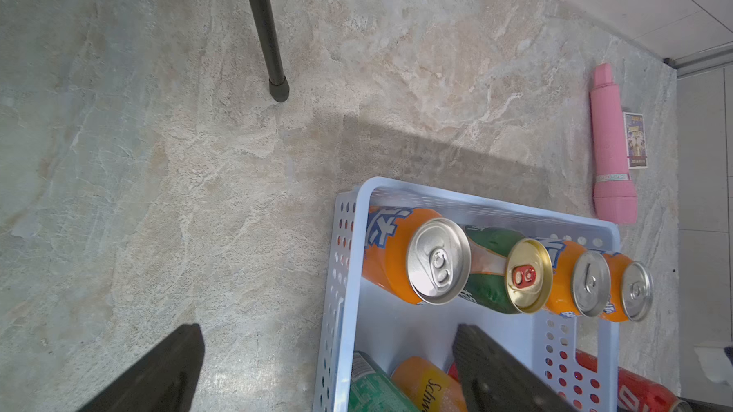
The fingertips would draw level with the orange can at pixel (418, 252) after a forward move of 8 cm.
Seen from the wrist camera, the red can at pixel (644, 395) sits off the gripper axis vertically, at 24 cm down.
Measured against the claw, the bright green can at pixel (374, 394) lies right.
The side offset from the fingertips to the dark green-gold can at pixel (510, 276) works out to 14 cm right.
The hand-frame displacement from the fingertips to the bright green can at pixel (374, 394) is 4 cm right, 15 cm down and 6 cm forward.
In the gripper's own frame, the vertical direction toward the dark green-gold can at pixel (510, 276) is down.
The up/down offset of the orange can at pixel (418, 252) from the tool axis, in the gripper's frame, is 3 cm down.
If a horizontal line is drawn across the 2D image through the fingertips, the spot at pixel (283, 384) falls below it.
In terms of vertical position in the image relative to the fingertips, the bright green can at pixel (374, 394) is further down.
